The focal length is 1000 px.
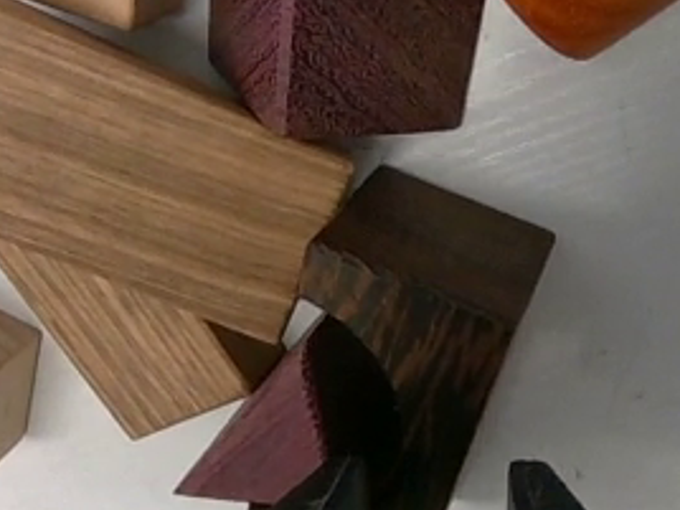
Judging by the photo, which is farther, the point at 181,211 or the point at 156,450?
the point at 156,450

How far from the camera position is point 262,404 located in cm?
15.9

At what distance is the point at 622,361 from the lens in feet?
0.51

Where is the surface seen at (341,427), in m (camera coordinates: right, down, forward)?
(0.000, 0.026, 0.150)

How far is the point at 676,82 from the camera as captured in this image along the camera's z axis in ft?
0.44

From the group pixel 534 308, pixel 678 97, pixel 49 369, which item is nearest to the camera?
pixel 678 97

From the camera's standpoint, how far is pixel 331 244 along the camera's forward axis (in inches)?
5.39

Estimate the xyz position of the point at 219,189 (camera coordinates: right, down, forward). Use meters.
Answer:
(-0.017, -0.009, 0.147)

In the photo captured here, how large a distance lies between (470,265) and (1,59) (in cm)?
6.9

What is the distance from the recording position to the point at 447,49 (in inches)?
5.54

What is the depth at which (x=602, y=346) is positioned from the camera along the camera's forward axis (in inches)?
6.11

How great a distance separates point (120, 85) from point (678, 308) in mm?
87

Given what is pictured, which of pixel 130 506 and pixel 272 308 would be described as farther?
pixel 130 506

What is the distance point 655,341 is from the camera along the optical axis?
151 millimetres

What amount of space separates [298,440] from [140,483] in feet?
0.22

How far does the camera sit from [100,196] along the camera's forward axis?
0.15 metres

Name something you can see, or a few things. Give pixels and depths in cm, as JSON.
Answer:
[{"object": "tan bar", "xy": [92, 161], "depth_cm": 14.7}, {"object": "dark brown block", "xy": [435, 313], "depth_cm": 13.5}, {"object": "reddish wedge", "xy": [290, 432], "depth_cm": 15.3}]

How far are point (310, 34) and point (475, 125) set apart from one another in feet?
0.10
